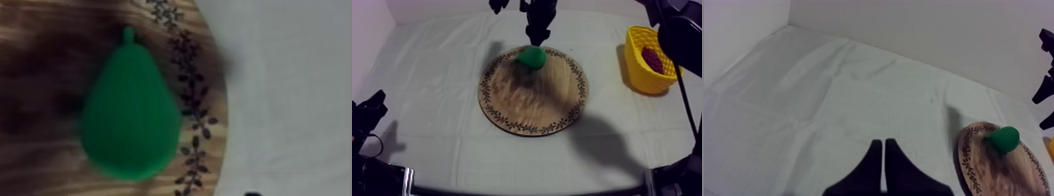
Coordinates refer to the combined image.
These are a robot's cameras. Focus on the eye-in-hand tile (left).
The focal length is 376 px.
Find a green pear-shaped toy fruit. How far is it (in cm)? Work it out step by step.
Location: (130, 120)
Endpoints: (107, 174), (158, 72)
Size in pixels = sqrt((158 - 107)^2 + (174 - 72)^2) = 114 px
Physical size ≈ 6.6 cm
Distance from the camera = focal length * physical size / size in pixels = 376 * 6.6 / 114 = 21.8 cm
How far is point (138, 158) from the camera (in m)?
0.207
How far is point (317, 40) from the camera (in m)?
0.273
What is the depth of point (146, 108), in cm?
20.5
